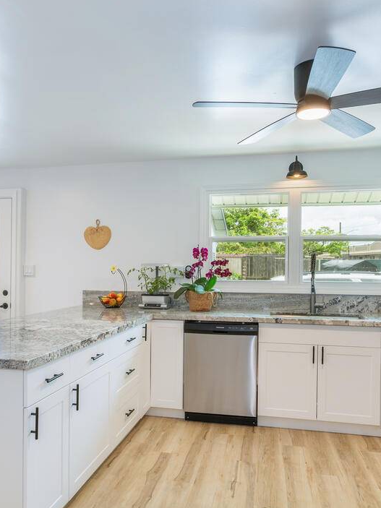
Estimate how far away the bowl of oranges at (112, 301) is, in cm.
363.7
